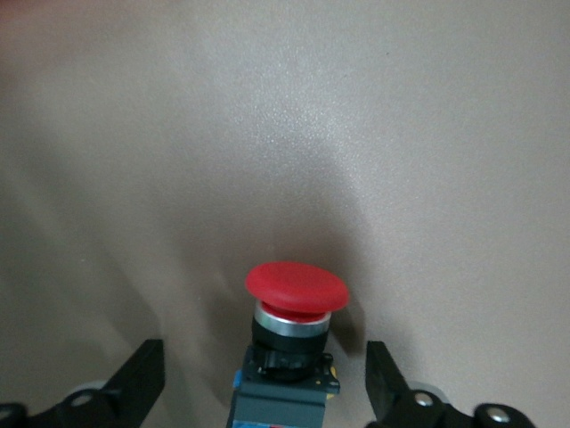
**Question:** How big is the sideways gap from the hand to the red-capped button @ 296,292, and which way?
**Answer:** Right 1.3 cm.

